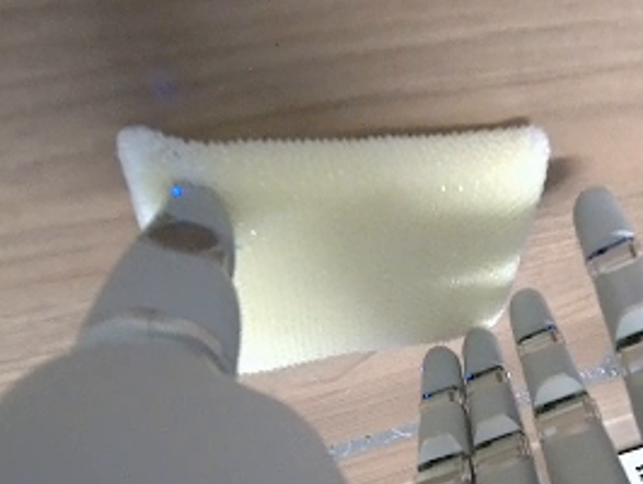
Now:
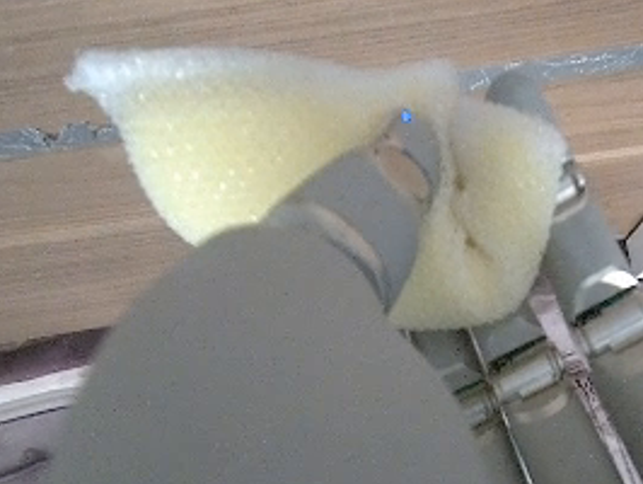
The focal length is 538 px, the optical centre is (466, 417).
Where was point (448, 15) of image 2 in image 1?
[350, 410]
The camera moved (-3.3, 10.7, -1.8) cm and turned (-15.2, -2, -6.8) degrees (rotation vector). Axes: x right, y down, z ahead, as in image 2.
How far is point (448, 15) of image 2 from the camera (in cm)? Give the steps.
In image 1: (350, 410)
Lens distortion: small, but non-square pixels can throw off triangulation
Depth ≈ 26.8 cm
